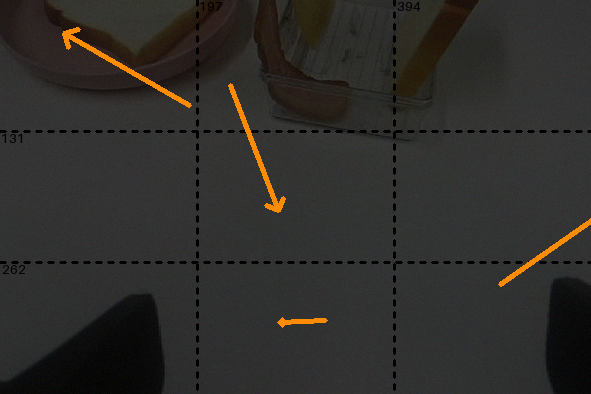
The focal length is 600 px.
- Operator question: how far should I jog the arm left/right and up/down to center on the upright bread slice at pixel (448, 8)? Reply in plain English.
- 7.9 cm to the right and 3.0 cm up to line up with the upright bread slice at pixel (448, 8).
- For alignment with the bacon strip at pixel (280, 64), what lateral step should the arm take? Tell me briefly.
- About 4.3 cm to the left.
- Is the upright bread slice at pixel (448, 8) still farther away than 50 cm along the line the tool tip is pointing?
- No
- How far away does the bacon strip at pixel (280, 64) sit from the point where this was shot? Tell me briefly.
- Its depth is about 46.4 cm.
